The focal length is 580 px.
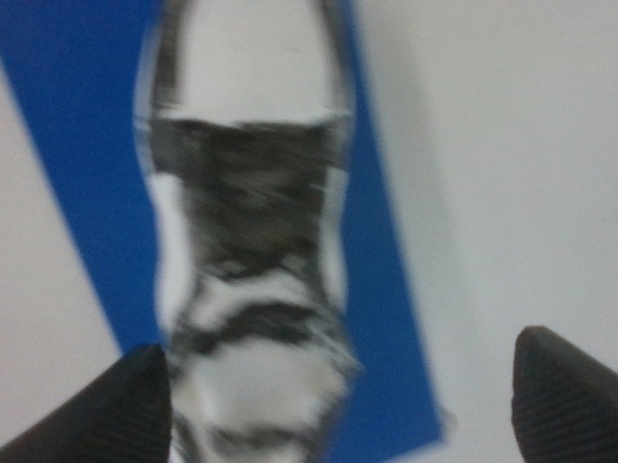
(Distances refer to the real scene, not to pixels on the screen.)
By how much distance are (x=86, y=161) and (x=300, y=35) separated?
0.078m

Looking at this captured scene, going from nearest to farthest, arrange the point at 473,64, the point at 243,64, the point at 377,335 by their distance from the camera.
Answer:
the point at 243,64
the point at 473,64
the point at 377,335

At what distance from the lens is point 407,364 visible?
0.678 feet

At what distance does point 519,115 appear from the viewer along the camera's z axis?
0.187 meters

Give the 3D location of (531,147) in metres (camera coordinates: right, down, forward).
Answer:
(0.074, -0.028, 0.191)

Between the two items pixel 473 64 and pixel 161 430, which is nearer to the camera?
pixel 161 430

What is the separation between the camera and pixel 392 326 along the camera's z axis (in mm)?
201

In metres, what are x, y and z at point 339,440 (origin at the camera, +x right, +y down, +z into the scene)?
(0.011, 0.076, 0.211)

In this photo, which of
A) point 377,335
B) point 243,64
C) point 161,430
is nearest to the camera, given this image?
point 161,430

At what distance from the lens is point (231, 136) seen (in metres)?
0.130

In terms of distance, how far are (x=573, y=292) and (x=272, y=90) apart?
142mm

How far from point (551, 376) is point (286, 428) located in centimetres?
7.0

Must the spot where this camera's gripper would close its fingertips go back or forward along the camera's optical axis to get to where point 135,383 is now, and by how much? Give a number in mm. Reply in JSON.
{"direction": "back", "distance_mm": 23}

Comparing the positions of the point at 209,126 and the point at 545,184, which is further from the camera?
the point at 545,184

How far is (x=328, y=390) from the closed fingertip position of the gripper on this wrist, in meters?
0.030

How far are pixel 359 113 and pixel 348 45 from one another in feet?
0.067

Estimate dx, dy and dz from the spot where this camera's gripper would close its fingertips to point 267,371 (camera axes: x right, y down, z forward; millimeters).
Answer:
(-20, 5, 23)

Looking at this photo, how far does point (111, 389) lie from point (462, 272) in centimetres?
13.6

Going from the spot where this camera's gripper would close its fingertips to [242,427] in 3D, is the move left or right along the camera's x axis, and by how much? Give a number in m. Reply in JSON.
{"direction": "left", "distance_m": 0.026}

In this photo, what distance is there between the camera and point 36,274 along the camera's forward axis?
179mm

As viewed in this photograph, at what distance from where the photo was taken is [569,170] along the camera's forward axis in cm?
19.5

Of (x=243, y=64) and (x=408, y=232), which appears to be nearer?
(x=243, y=64)

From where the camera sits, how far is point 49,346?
185 millimetres

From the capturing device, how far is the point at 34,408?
191mm

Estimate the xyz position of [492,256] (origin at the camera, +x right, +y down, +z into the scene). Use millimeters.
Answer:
(64, 9, 200)

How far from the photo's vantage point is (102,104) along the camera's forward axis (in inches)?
6.63

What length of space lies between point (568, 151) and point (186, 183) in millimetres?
130
